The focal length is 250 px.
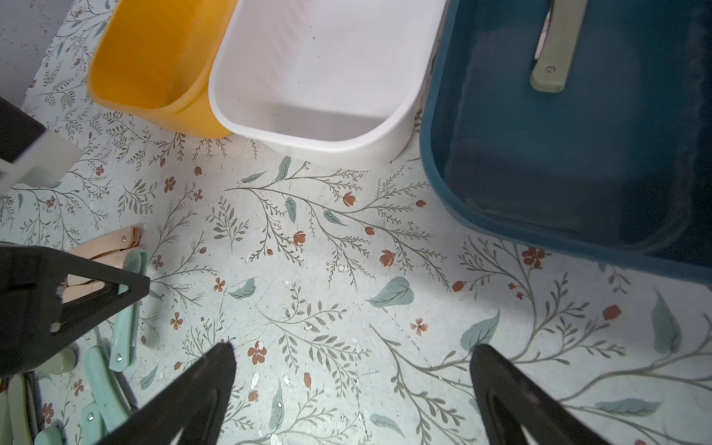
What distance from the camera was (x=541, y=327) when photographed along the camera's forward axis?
157 mm

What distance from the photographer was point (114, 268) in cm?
18.9

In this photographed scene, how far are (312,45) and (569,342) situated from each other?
1.011 ft

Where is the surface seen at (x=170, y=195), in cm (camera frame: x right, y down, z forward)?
(-20.0, -2.3, 27.3)

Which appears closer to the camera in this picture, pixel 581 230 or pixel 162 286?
pixel 581 230

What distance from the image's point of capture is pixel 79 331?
164 millimetres

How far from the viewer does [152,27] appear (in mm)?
284

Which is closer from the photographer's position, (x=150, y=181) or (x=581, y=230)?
(x=581, y=230)

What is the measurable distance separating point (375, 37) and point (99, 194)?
0.368m

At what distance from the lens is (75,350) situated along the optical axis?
265 mm

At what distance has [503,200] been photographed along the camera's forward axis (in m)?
0.175

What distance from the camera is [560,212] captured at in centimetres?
16.4

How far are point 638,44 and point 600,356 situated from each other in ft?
0.643

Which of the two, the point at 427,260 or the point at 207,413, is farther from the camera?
the point at 427,260

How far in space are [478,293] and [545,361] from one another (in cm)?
5.0

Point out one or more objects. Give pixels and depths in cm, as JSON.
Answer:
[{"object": "blue box", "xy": [539, 161], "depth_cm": 17.4}]

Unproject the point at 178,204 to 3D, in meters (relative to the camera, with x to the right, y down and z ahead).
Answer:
(-0.187, -0.013, 0.267)

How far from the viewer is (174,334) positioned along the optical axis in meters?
0.234
